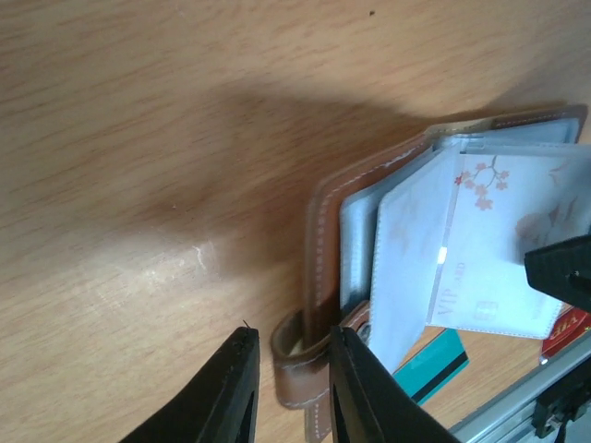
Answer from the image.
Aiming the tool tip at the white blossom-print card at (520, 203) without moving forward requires 86 mm right and 17 mm up.
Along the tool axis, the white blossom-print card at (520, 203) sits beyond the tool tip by 57 mm.
